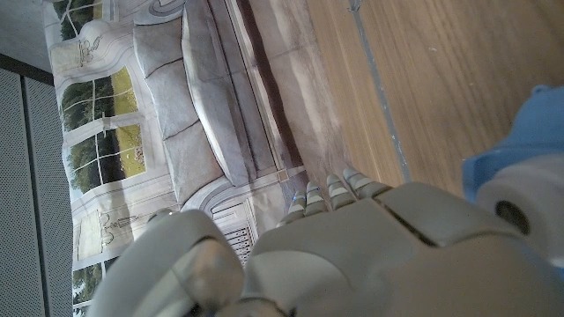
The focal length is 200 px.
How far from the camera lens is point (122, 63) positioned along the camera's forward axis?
2.105 feet

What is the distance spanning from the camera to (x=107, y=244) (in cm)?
53.7

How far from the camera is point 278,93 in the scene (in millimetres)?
544

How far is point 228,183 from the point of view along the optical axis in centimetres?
52.4

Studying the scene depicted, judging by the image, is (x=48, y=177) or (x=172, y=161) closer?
(x=172, y=161)

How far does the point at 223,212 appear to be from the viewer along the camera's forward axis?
1.710 feet

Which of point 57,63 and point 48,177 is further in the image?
point 48,177

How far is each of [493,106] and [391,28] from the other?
12.4cm

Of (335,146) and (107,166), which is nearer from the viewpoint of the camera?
(335,146)

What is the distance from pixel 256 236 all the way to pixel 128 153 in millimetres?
447

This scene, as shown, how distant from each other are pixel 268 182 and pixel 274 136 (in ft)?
0.38

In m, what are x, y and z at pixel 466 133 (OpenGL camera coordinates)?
(0.136, 0.020, -0.141)

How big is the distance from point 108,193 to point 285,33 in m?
0.66

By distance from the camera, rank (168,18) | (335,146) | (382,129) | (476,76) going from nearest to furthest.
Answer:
(476,76)
(382,129)
(335,146)
(168,18)

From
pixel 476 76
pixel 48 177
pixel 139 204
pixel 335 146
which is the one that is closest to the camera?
pixel 476 76

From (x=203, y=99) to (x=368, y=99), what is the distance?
1.416 feet

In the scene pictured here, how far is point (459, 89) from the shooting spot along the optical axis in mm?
139

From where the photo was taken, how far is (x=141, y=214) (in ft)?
1.86

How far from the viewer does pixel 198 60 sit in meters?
0.58

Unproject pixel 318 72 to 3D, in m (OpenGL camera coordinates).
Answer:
(0.112, 0.230, -0.539)

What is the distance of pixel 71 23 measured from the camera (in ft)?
2.27

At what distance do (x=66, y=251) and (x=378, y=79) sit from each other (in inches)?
66.70

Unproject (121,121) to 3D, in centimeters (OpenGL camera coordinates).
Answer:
(-48.4, 12.1, -60.7)
